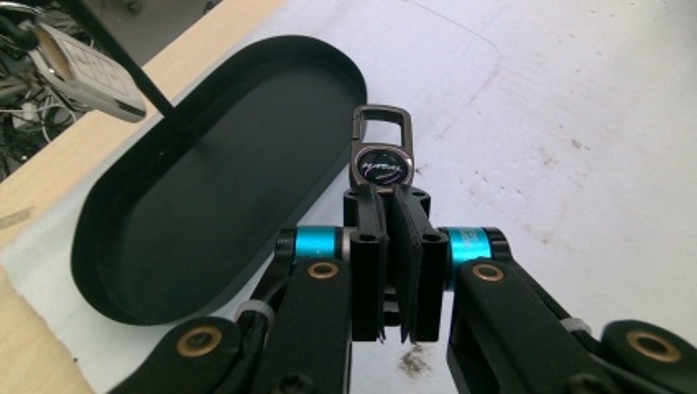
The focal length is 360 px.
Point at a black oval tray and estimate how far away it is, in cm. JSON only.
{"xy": [124, 238], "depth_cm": 31.1}
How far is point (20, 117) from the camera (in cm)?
113.5
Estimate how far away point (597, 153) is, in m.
0.316
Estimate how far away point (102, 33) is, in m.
0.218
